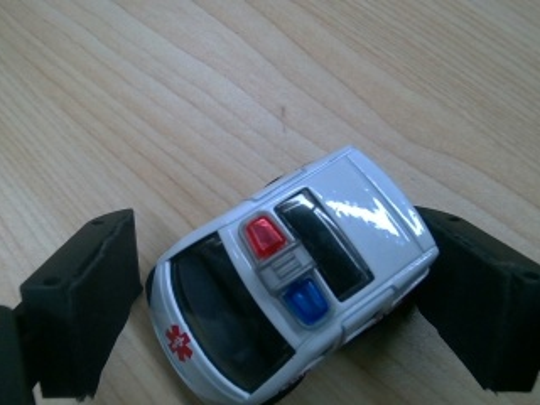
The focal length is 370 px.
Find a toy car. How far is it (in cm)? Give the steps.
Position in the image: (272, 284)
Opposite edges: (232, 210), (340, 346)
Span in the image = sqrt((340 - 232)**2 + (346 - 210)**2) = 174 px
Physical span ~ 3.4 cm
Distance from the camera = focal length * physical span / span in the image = 370 * 3.4 / 174 = 7.2 cm
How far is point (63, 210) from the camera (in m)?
0.11
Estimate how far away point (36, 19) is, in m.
0.13
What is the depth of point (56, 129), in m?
0.12
